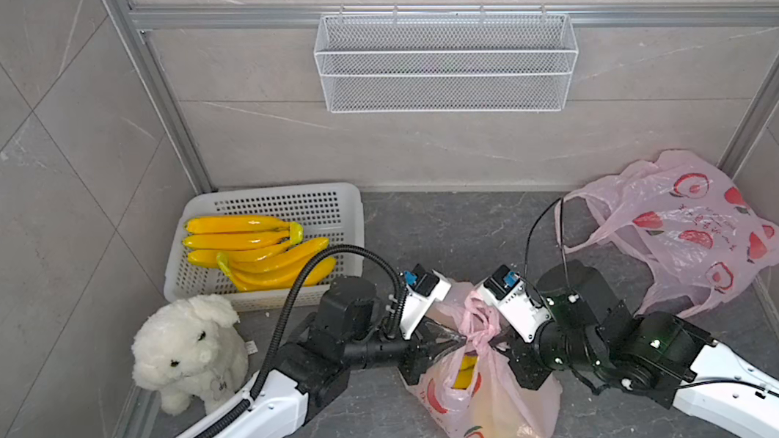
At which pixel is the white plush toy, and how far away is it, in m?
(189, 351), 0.777 m
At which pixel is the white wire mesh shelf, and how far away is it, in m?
(377, 75), 1.012 m
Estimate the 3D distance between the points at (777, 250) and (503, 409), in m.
0.644
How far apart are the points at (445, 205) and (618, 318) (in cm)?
68.2
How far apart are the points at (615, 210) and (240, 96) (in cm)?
80.6
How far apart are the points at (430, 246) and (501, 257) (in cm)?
15.0
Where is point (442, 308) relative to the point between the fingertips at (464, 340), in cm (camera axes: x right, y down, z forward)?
-3.1, -3.9, 4.1
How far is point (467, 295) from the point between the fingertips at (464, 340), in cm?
10.4
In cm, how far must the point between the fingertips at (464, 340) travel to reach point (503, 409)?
11.5
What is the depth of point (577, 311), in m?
0.562
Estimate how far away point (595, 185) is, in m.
1.160
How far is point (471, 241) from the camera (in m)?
1.145
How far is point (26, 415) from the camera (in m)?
0.738
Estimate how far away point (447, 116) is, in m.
1.116
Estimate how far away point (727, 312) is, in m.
1.031
